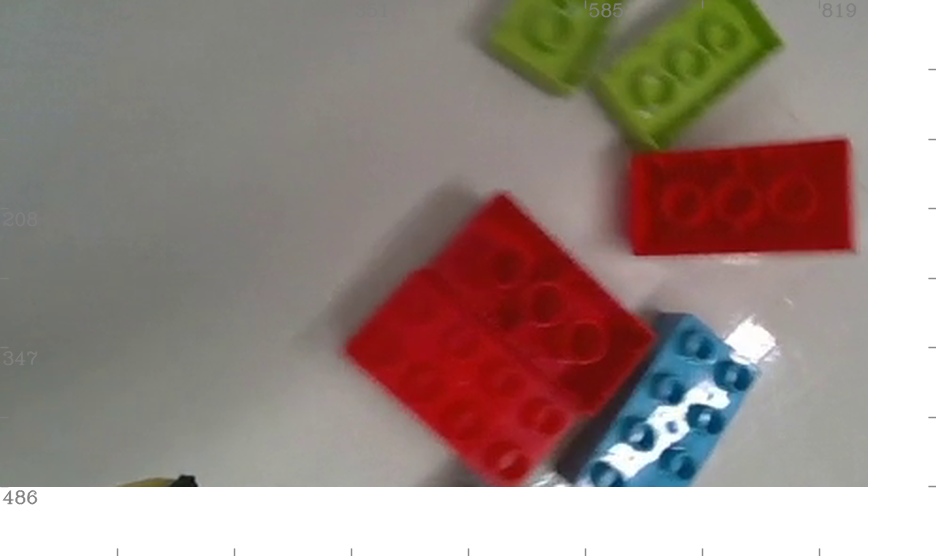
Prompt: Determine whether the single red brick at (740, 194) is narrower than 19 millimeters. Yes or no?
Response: No

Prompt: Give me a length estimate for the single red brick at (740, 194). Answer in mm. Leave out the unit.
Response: 64

